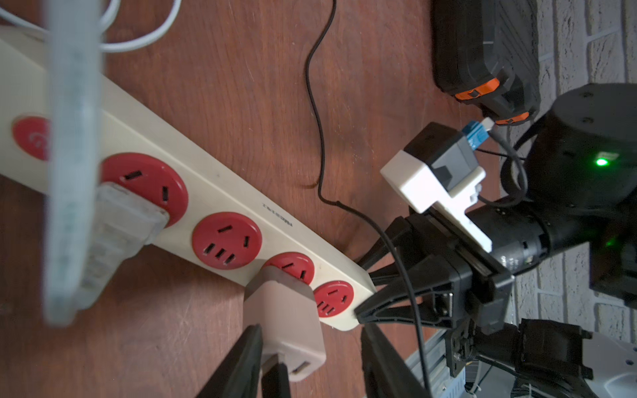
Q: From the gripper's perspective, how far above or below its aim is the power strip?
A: Around 72 mm up, I think.
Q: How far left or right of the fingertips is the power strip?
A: It's 70 mm left.
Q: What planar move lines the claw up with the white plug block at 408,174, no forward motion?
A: Roughly 62 mm right and 38 mm up.
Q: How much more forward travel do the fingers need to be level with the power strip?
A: The power strip is 28 mm ahead.
